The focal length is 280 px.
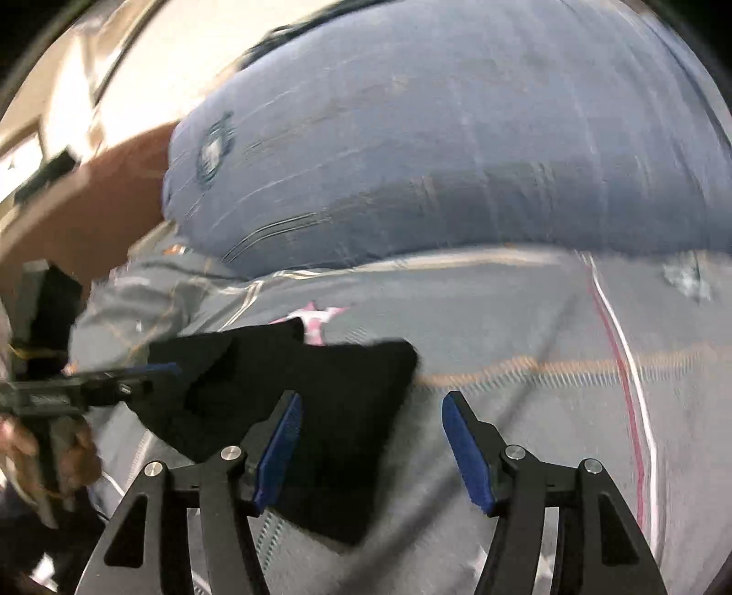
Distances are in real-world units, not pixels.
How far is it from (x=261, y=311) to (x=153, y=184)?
2.143ft

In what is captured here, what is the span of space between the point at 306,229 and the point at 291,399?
356mm

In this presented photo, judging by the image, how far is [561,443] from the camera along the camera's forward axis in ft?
0.387

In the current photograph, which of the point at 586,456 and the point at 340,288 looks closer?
the point at 586,456

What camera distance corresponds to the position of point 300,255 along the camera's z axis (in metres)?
0.440

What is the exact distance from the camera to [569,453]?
0.111m

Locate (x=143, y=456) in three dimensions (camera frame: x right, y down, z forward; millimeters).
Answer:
(-244, 146, 210)

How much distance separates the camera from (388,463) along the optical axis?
0.500 feet

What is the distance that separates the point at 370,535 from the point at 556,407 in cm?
12.9

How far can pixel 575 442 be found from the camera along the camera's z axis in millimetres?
115

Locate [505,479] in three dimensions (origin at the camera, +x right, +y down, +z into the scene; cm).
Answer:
(3.8, 4.3, 6.3)

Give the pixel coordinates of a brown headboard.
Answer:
(92, 192)

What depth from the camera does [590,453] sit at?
0.343 feet

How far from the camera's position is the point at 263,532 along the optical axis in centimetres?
13.3

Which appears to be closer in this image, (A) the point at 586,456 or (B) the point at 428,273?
(A) the point at 586,456

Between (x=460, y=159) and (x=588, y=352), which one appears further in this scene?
(x=460, y=159)

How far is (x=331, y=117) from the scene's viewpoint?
0.327 metres

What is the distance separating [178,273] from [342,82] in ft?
1.537
